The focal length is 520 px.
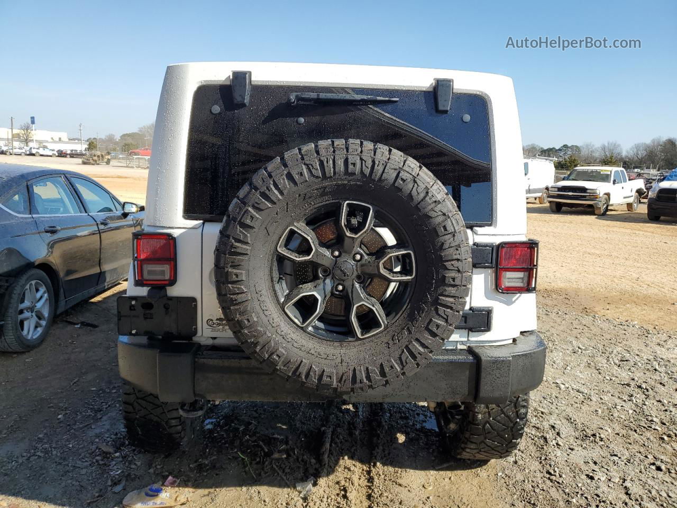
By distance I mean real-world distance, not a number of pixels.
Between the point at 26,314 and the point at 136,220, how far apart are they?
2.36 metres

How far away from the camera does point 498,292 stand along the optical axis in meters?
2.63

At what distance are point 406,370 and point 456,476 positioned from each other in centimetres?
112

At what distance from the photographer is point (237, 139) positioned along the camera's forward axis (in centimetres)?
262

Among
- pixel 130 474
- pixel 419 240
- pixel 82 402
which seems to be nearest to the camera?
pixel 419 240

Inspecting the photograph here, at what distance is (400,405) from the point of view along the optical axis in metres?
3.91

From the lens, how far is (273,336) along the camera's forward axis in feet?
7.35

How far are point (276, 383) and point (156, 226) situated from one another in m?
0.99

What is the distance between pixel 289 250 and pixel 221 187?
58cm

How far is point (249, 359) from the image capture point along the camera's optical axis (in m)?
2.51

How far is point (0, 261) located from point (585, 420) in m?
4.71

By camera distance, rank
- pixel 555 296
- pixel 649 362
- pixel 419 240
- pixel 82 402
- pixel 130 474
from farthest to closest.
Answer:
pixel 555 296 > pixel 649 362 > pixel 82 402 > pixel 130 474 > pixel 419 240

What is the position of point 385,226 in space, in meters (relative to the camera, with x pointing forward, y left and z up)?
(2.37, -0.21, 0.13)

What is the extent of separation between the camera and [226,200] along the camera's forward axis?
2605 millimetres

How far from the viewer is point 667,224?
17.0 meters

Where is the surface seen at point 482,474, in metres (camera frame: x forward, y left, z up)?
(3.04, -0.85, -1.30)

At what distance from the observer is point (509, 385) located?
255 centimetres

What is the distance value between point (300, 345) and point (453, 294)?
0.71 metres

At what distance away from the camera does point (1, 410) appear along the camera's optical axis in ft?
11.9

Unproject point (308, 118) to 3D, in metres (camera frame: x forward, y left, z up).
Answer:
(2.62, 0.15, 0.69)

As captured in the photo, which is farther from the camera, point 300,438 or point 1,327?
point 1,327

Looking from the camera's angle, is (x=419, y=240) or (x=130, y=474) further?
(x=130, y=474)

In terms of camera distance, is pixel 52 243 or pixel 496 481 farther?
pixel 52 243
